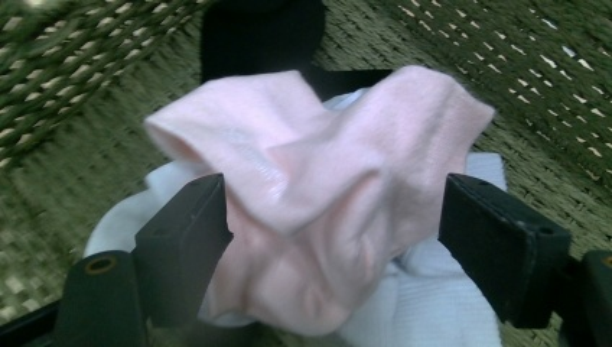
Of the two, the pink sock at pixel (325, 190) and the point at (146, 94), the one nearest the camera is the pink sock at pixel (325, 190).
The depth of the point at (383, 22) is 8.4 inches.
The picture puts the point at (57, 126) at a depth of 7.4 inches.
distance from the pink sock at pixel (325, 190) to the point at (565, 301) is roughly 3.2 inches
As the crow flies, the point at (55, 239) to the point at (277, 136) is 5.7 inches.
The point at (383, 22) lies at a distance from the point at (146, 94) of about 6.4 inches.
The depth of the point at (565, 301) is 2.5 inches.
